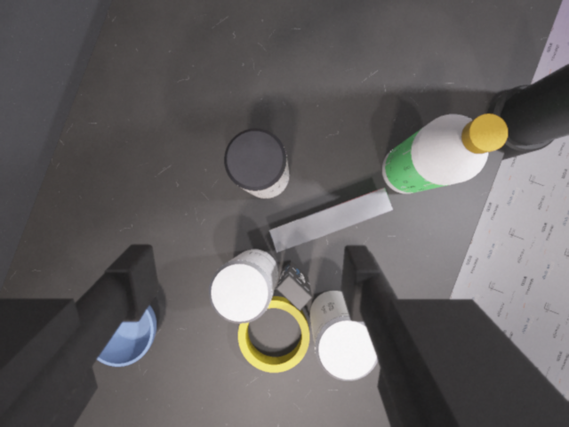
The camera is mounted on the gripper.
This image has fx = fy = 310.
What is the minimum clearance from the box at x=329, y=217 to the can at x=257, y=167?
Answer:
42 millimetres
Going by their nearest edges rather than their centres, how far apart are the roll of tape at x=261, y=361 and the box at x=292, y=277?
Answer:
23 millimetres
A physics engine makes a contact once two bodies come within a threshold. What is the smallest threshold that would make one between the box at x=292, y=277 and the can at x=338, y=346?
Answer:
28 millimetres
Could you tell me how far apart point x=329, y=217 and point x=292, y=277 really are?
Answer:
105 millimetres
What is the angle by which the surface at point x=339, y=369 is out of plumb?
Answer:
90 degrees
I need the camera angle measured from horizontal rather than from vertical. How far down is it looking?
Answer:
88 degrees
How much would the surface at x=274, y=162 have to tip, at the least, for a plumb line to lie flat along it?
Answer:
90 degrees
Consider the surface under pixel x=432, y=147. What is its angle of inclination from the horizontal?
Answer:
61 degrees
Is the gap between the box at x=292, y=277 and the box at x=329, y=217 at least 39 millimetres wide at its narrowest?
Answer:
no
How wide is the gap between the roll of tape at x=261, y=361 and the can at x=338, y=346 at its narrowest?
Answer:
5 millimetres
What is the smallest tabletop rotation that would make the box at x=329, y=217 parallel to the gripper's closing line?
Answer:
21 degrees
